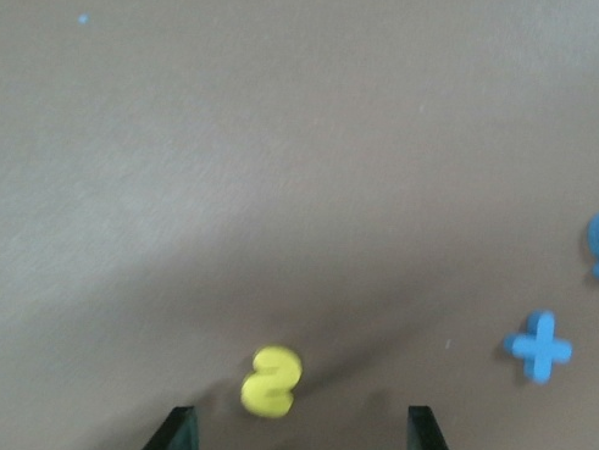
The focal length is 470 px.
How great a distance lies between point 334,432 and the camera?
19.2 centimetres

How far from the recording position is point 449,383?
203mm

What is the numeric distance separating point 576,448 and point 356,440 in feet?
0.366

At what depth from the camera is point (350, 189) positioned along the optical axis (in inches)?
7.85

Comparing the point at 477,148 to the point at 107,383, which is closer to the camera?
the point at 107,383

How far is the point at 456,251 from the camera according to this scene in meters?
0.207

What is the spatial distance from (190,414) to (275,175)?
0.095m

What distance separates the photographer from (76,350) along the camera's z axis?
0.177m

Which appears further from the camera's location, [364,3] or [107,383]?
[364,3]

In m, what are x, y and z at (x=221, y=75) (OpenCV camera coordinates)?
(-0.031, -0.059, 0.192)

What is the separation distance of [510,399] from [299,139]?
151 mm

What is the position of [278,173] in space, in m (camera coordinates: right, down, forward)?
(-0.008, -0.021, 0.194)

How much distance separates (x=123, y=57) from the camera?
186 mm

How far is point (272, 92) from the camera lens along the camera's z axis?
0.196 m

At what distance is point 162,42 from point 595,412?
10.08 inches

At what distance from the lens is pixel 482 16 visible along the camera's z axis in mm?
216

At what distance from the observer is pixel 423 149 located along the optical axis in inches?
8.13

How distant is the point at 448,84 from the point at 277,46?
0.077m

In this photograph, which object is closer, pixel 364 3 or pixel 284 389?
pixel 284 389

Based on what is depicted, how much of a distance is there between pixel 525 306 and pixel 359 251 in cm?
8.5

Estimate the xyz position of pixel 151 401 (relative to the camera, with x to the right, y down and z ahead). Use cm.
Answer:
(-5.6, 6.7, 18.0)
